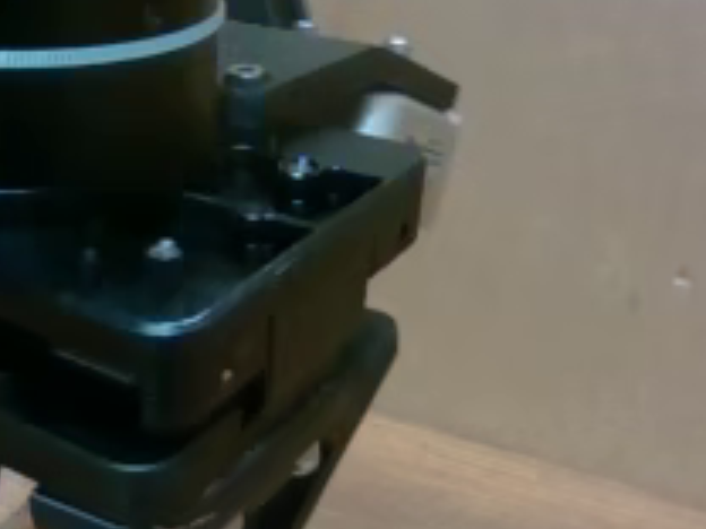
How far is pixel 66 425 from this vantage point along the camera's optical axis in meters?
0.129

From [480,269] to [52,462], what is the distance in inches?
19.74

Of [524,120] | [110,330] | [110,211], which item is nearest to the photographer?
[110,330]

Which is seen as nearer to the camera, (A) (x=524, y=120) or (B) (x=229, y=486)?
(B) (x=229, y=486)

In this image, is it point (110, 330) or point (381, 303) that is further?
point (381, 303)

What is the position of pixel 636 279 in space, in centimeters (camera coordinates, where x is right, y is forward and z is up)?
(13.7, 60.4, -1.0)

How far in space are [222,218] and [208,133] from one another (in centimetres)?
1.4

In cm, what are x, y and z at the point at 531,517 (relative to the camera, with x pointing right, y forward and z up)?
(8.4, 56.4, -12.5)

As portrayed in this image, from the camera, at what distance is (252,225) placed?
139mm

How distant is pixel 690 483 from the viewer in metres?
0.622

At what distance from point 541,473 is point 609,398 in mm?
52

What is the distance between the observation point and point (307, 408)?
15.6cm

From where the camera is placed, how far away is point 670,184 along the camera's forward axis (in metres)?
0.591

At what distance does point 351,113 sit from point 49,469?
0.274ft

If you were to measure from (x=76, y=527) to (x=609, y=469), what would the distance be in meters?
0.531

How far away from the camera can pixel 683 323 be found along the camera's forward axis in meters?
0.604

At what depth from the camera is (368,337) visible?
175 millimetres

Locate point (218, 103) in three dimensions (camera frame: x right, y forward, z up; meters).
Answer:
(-0.019, 0.160, 0.023)

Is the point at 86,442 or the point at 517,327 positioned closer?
the point at 86,442

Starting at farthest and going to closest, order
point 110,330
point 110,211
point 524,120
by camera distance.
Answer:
point 524,120 → point 110,211 → point 110,330

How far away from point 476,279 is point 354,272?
0.476 metres

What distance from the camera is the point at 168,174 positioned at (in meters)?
0.142

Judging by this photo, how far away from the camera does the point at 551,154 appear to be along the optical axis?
598mm
